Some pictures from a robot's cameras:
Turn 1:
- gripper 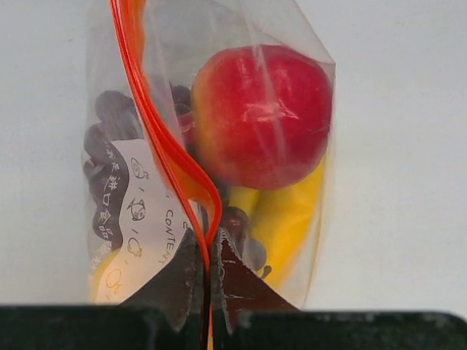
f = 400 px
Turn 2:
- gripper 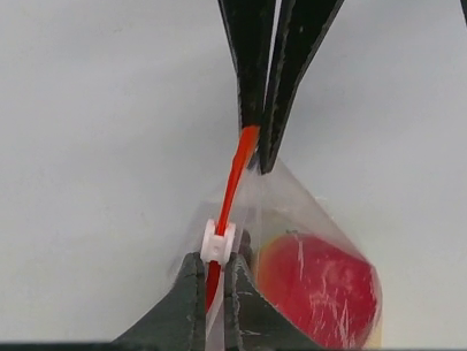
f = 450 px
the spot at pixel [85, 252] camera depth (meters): 0.382
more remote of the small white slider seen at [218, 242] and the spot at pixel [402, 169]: spot at pixel [402, 169]
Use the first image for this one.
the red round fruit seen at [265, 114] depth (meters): 0.175
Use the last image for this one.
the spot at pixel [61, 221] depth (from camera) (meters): 0.393
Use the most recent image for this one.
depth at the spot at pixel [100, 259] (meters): 0.378
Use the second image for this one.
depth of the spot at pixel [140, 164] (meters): 0.388
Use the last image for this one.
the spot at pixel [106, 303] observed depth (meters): 0.369
